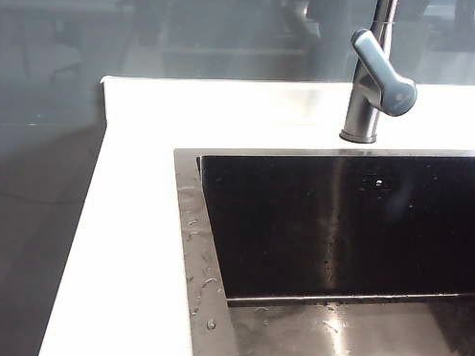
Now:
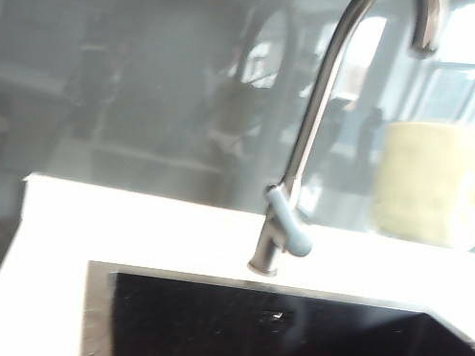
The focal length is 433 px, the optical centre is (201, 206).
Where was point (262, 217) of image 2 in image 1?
[349, 85]
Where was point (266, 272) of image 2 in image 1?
[363, 139]
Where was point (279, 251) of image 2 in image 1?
[376, 110]
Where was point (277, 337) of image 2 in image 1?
[380, 204]
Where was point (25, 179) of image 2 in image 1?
[101, 81]
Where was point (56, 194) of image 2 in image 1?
[132, 93]
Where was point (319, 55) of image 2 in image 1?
out of view
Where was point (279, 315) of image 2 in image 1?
[381, 180]
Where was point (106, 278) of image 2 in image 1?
[194, 162]
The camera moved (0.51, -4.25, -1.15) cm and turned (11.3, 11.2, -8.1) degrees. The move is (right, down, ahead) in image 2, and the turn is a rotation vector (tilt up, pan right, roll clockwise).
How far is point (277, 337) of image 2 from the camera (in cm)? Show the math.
In image 1: (380, 204)
Lens distortion: small
With the camera's turn undone = (380, 204) rotated by (-11.3, -11.2, 8.1) degrees = (283, 307)
Parallax in y = 307 − 337 = -30 px
Pixels from centre = 307 − 206 = 101 px
Depth = (focal length × move down − pixels from centre × move ahead) / parallax = (433 × (-4.25) − 101 × (-1.15)) / (-30) = (-1840.25 − (-116.15)) / (-30) = -1724.1 / (-30) = 57.5 cm
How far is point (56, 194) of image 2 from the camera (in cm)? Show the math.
In image 1: (132, 93)
Lens distortion: small
With the camera's turn undone = (132, 93) rotated by (-11.3, -11.2, 8.1) degrees = (56, 163)
Parallax in y = 163 − 194 = -31 px
Pixels from centre = 163 − 206 = -43 px
Depth = (focal length × move down − pixels from centre × move ahead) / parallax = (433 × (-4.25) − (-43) × (-1.15)) / (-31) = (-1840.25 − 49.45) / (-31) = -1889.7 / (-31) = 61.0 cm
